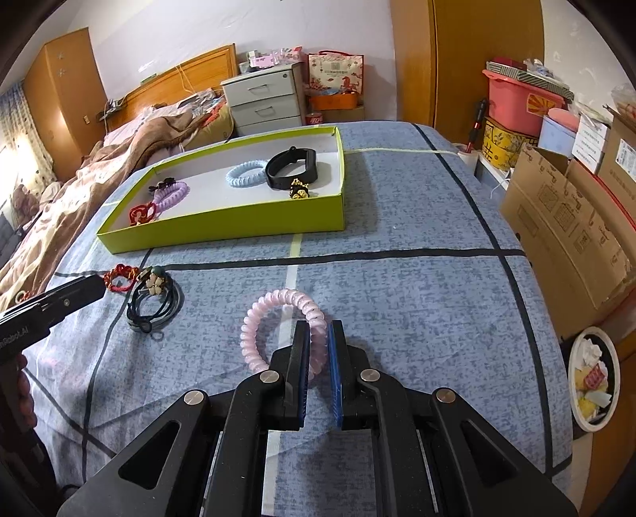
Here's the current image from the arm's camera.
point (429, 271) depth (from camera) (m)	0.146
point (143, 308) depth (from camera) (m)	0.158
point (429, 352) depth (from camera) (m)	0.115
